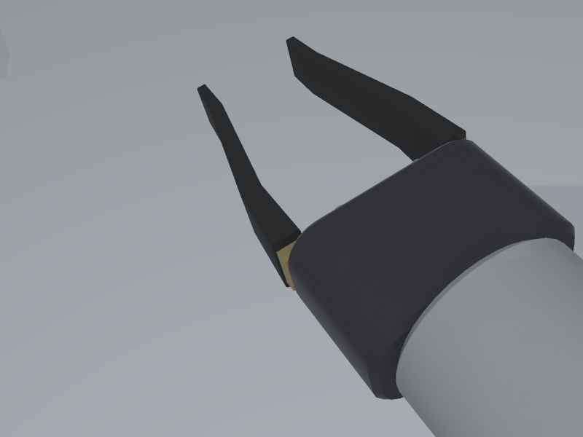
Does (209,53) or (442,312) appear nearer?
(442,312)

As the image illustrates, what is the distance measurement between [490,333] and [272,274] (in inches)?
13.65

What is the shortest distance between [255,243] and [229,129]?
10.00 inches

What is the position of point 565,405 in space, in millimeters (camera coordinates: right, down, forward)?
(71, 48, 195)

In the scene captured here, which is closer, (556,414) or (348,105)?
(556,414)

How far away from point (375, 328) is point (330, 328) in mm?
28

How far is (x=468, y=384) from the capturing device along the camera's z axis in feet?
0.699

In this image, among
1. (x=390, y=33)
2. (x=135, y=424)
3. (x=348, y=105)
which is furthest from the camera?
(x=390, y=33)

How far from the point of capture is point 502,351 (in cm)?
20.9

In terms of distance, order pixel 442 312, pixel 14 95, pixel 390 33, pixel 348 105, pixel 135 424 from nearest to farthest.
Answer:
pixel 442 312 → pixel 348 105 → pixel 135 424 → pixel 14 95 → pixel 390 33

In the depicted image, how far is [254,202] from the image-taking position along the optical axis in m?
0.289

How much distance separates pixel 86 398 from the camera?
0.498m

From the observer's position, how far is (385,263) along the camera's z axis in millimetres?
247

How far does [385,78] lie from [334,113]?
63 millimetres

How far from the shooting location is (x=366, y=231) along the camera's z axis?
25.6cm

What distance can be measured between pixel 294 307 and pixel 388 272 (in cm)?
29.7

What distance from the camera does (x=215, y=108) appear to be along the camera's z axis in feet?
1.082

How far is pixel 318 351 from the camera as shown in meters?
0.518

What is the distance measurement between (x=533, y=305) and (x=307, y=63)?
17.1cm

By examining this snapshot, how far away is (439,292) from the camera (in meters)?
0.236

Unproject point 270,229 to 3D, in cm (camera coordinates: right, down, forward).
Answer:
(-0.8, 0.4, 27.8)

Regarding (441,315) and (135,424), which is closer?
(441,315)

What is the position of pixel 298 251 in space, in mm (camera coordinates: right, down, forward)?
(2, 12, 263)
